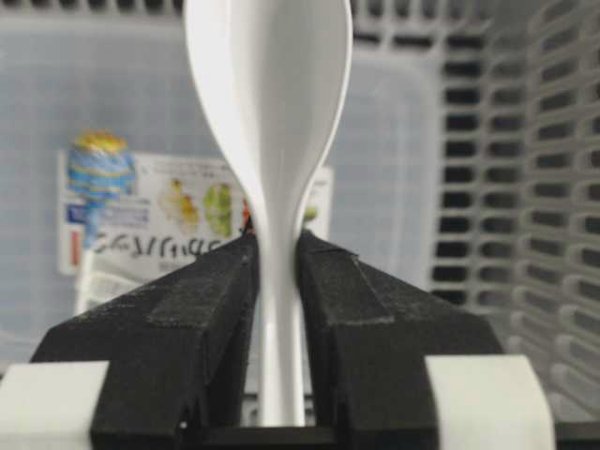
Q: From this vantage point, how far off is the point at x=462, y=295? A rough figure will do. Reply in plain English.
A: Its depth is about 13 inches.
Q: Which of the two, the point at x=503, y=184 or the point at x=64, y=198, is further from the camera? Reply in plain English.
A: the point at x=503, y=184
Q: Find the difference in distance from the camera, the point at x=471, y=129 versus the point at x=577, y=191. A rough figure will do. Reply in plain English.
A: Estimated 2 inches.
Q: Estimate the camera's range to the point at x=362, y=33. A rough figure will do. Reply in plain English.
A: Looks like 12 inches.
